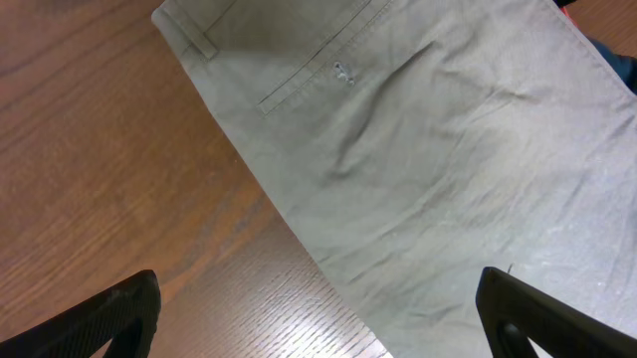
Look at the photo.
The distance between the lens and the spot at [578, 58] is 0.255 m.
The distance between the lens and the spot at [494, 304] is 0.086 m.
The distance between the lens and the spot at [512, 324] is 0.078 m.
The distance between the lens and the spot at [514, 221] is 0.266 m.
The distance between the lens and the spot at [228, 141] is 0.286 m.
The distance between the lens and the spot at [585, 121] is 0.262 m.
